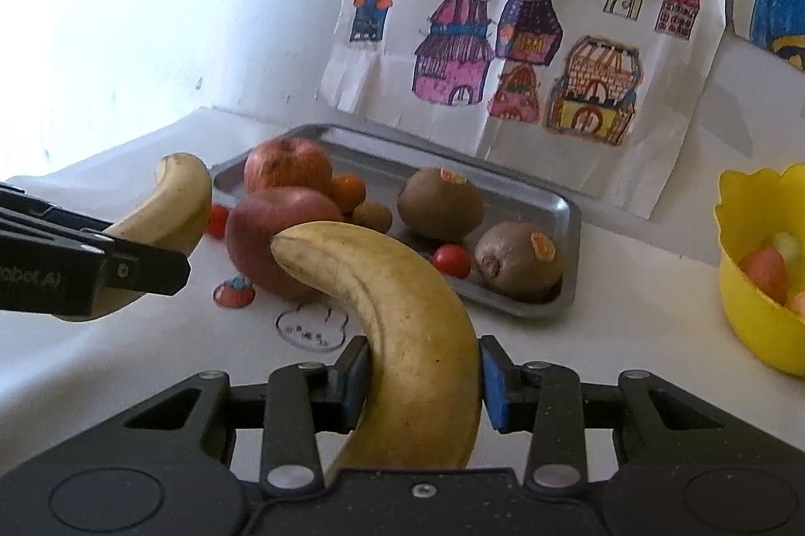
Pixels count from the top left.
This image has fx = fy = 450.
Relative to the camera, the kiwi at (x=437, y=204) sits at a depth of 13 inches.
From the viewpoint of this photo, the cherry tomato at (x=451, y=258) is 12 inches away.
